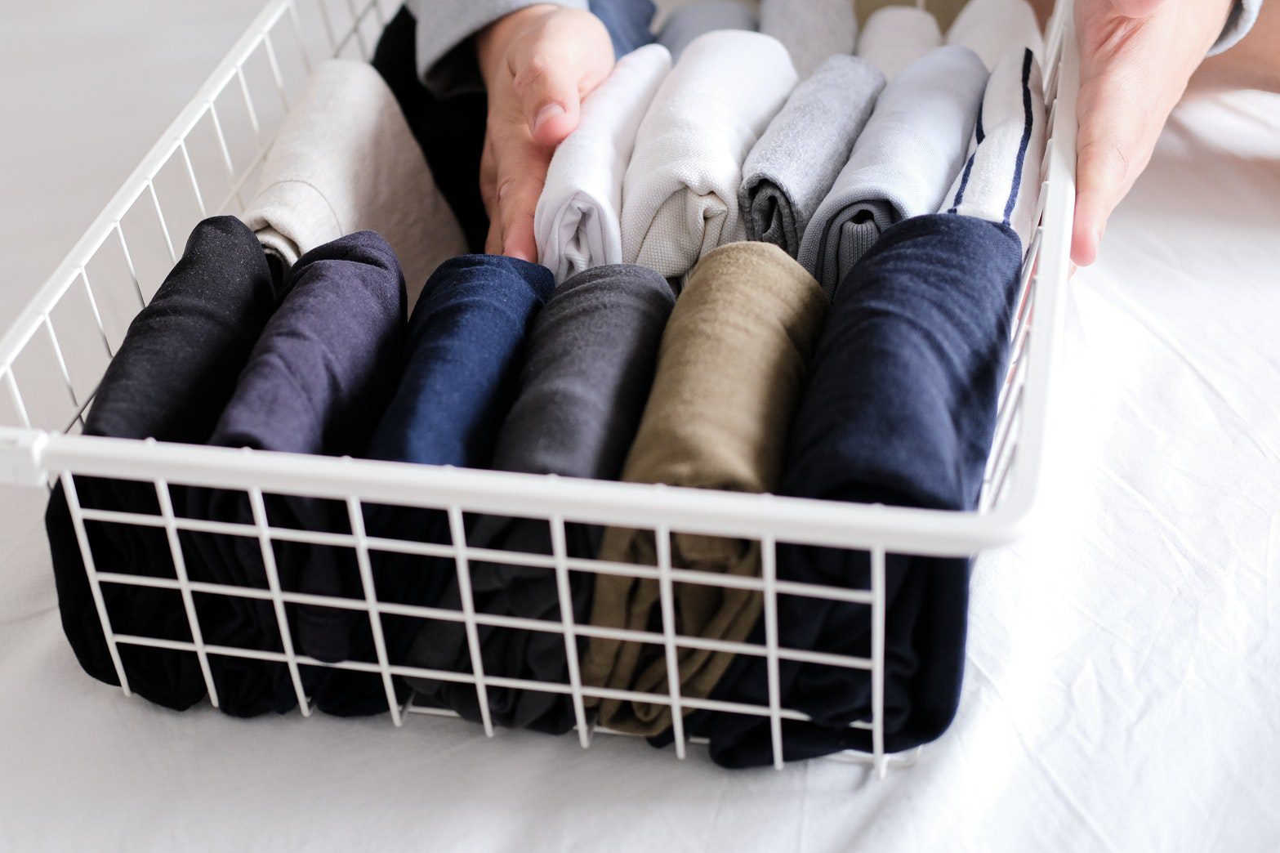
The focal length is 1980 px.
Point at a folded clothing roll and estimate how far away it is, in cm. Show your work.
Location: (883, 454)
Edge pixels: (819, 753), (952, 214)
Apparent size = sqrt((952 - 819)**2 + (753 - 214)**2) = 555 px
Actual size ~ 19.9 cm
Depth = focal length * actual size / apparent size = 1980 * 19.9 / 555 = 71.0 cm
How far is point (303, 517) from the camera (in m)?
0.71
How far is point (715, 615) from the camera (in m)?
0.71
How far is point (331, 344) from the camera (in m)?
0.76
